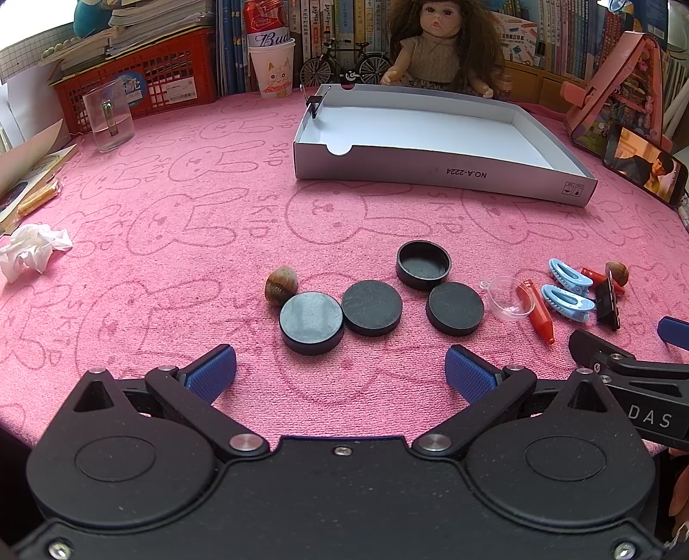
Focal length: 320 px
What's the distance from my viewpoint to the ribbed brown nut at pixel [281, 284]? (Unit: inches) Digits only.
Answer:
6.9
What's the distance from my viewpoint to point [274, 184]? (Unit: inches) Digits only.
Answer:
10.9
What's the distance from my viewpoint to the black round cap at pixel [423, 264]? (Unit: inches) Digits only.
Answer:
7.8
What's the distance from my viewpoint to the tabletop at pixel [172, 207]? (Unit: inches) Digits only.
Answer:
10.1
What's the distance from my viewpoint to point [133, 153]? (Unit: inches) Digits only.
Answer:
14.1
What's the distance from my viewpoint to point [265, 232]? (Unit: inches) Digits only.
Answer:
9.0
